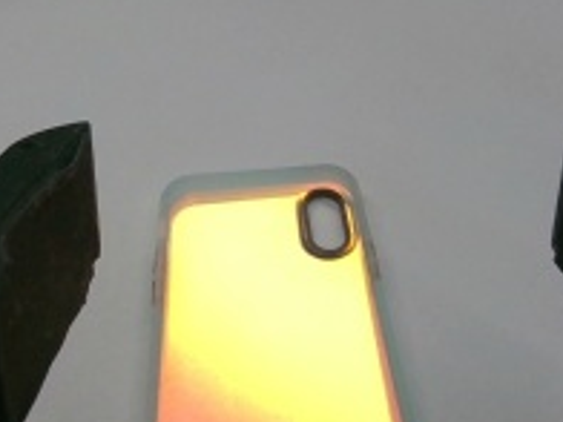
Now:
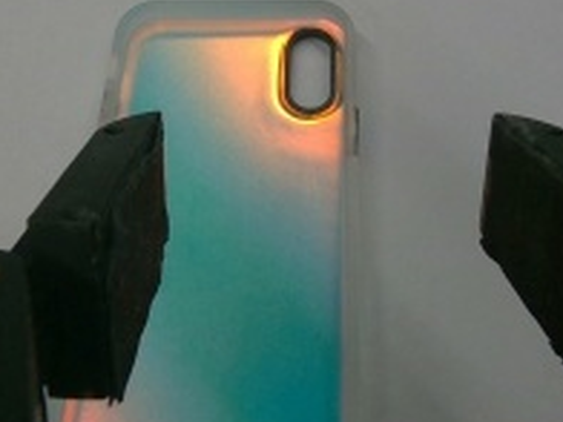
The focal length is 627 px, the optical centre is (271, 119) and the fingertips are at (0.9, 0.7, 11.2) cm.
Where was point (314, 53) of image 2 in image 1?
[327, 207]
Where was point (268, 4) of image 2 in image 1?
[282, 171]
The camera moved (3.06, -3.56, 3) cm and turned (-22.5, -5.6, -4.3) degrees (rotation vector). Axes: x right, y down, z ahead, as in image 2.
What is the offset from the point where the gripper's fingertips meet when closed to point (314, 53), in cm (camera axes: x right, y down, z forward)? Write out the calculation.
Match in image 1: (327, 207)
Lens distortion: small
Corrected for the turn = (327, 207) rotated by (22.5, 5.6, 4.3) degrees = (395, -37)
Parallax in y = -37 - 53 = -90 px
Pixels from centre = -37 - 119 = -156 px
Depth = (focal length * move down - pixels from centre * move ahead) / parallax = (627 * (-3.56) - (-156) * 3) / (-90) = (-2232.12 - (-468)) / (-90) = -1764.12 / (-90) = 19.6 cm
Right of the camera = (x - centre x) * depth / focal length = (314 - 271) * 19.6 / 627 = 1.3 cm
Down from the camera = (y - centre y) * depth / focal length = (53 - 119) * 19.6 / 627 = -2.1 cm
Offset = (right, down, depth) - fingertips = (1.3, -2.1, 19.6) - (0.9, 0.7, 11.2) = (0.4, -2.8, 8.4) cm
If I closed now, would that point be between the fingertips? no
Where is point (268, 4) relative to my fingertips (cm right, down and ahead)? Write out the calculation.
Match in image 1: (282, 171)
Lens distortion: small
Corrected for the turn = (282, 171) rotated by (22.5, 5.6, 4.3) degrees = (352, -79)
Parallax in x = 352 - 268 = 84 px
Pixels from centre = 352 - 271 = 81 px
Depth = (focal length * move right - pixels from centre * move ahead) / parallax = (627 * 3.06 - 81 * 3) / 84 = (1918.62 - 243) / 84 = 1675.62 / 84 = 19.9 cm
Right of the camera = (x - centre x) * depth / focal length = (268 - 271) * 19.9 / 627 = -0.1 cm
Down from the camera = (y - centre y) * depth / focal length = (4 - 119) * 19.9 / 627 = -3.6 cm
Offset = (right, down, depth) - fingertips = (-0.1, -3.6, 19.9) - (0.9, 0.7, 11.2) = (-1.0, -4.3, 8.7) cm
If I closed now, would that point be between the fingertips? no
